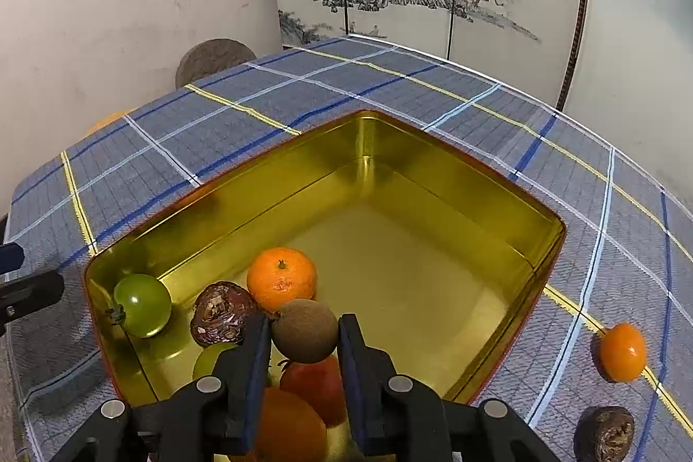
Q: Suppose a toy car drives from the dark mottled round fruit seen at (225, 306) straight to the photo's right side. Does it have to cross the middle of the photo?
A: yes
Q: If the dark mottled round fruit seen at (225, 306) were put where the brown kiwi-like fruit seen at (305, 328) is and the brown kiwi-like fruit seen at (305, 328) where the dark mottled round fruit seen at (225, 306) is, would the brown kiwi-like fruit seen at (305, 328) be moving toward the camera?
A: no
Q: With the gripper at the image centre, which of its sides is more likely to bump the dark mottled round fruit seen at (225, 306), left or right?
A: left
